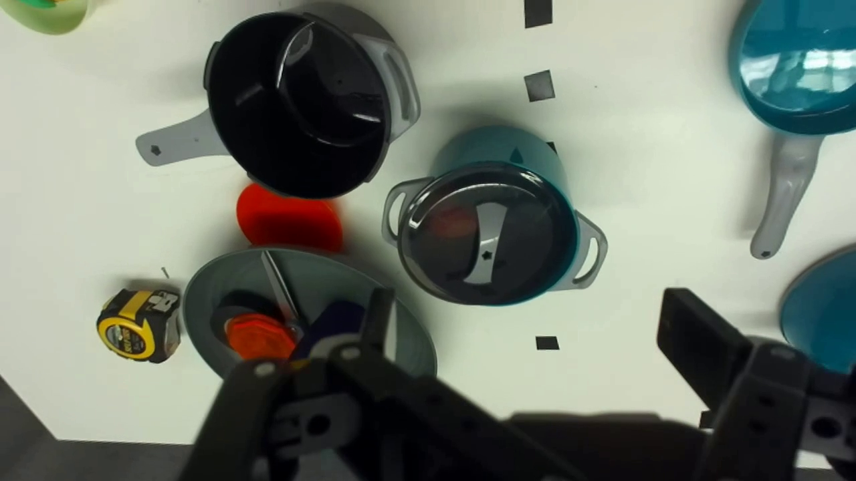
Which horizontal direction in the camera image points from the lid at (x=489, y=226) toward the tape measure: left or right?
left
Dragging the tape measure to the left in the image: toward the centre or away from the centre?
away from the centre
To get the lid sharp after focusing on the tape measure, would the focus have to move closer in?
yes
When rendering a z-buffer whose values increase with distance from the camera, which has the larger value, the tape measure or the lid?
the tape measure
